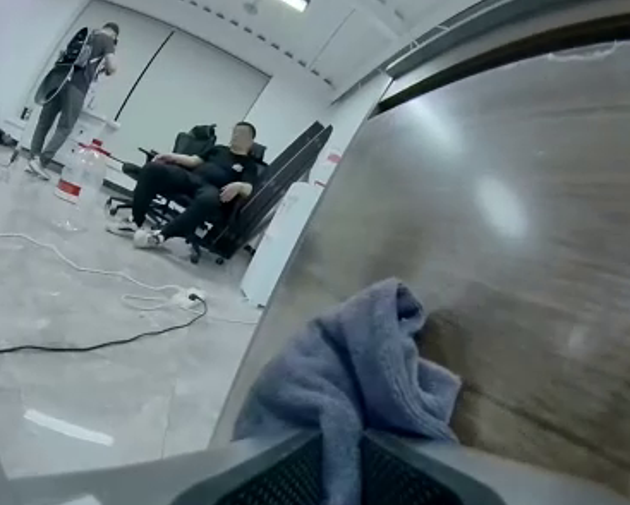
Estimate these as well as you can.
**distance the spot at pixel (266, 294) and the spot at pixel (430, 425)
(a) 310 cm (b) 156 cm (c) 79 cm (d) 614 cm**
b

**what is distance of the spot at pixel (431, 430) to the camera
(a) 8 cm (b) 12 cm**
a

**Calculate the distance from the spot at pixel (196, 340) to the spot at pixel (431, 430).
(a) 60 cm (b) 95 cm (c) 152 cm**
b

**From where this photo was taken, how far away is the spot at pixel (266, 294)?
(a) 272 cm (b) 159 cm (c) 464 cm**
b

**Compared with the spot at pixel (282, 167), is the spot at pixel (196, 340) closer to the camera?
(a) Yes (b) No**
a

**What is the distance between the camera and the spot at pixel (430, 425)?
(a) 5 cm (b) 8 cm (c) 3 cm (d) 2 cm**
b

**Depth of the spot at pixel (414, 188) from the viewer?
(a) 33 cm (b) 8 cm (c) 67 cm (d) 16 cm**
d

**What's the range from the camera to the spot at pixel (165, 435)?
(a) 74 cm (b) 43 cm**
b

